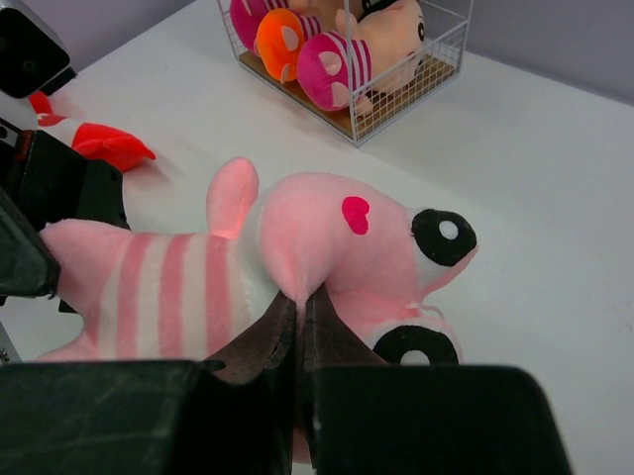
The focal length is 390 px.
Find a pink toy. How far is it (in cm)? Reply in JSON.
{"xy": [388, 37], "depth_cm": 44.7}
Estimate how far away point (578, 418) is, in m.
0.307
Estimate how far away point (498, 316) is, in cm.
36.1
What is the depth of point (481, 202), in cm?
43.1
